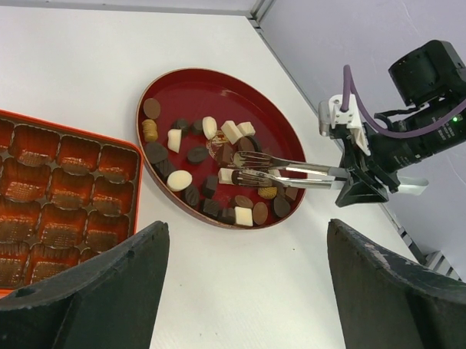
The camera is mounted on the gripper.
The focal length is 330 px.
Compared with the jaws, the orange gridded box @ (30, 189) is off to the left.
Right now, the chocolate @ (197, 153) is 35.9 cm from the gripper tips.
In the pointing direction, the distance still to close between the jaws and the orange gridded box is 14.3 cm.
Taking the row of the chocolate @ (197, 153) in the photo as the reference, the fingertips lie below it.
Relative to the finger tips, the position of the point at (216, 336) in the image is lower.
